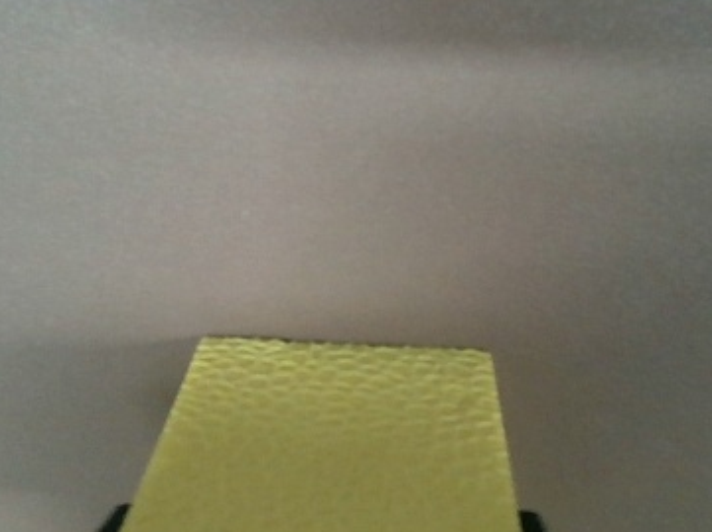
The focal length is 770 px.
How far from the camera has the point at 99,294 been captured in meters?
0.157

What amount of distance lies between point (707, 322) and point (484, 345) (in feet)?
0.148

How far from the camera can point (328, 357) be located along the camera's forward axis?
15.5cm

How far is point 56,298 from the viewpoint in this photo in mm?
158

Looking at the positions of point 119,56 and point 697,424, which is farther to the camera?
point 697,424

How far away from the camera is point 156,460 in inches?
5.00

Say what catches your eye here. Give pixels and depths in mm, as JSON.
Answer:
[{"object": "yellow block", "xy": [318, 452], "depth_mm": 130}]

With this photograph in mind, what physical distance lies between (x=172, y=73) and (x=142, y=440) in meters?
0.084

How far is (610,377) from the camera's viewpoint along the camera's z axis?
159 mm

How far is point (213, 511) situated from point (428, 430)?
4.0cm

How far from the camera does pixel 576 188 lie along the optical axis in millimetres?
141

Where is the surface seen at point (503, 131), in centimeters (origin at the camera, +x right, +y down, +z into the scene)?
(2.7, -2.4, 13.7)

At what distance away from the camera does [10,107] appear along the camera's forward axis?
0.460 ft

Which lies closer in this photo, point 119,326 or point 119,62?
point 119,62

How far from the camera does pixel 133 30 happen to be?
0.133 meters

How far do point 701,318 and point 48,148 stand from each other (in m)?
0.131

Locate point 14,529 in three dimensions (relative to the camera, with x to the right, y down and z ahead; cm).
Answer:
(-8.3, 6.4, 18.7)
